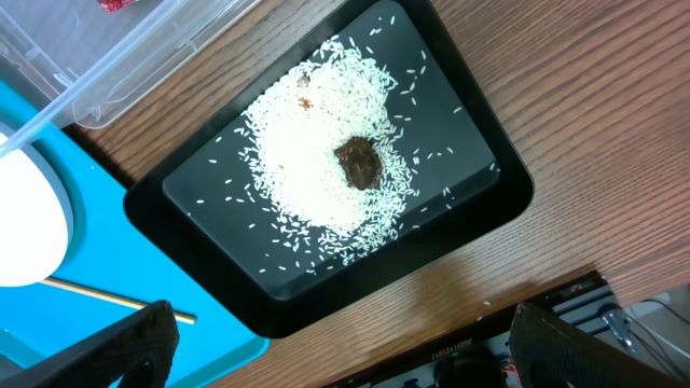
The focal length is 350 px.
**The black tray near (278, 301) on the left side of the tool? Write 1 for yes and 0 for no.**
1

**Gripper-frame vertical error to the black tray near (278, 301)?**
17.7 centimeters down

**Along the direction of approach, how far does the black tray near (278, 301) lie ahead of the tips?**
20.6 centimeters

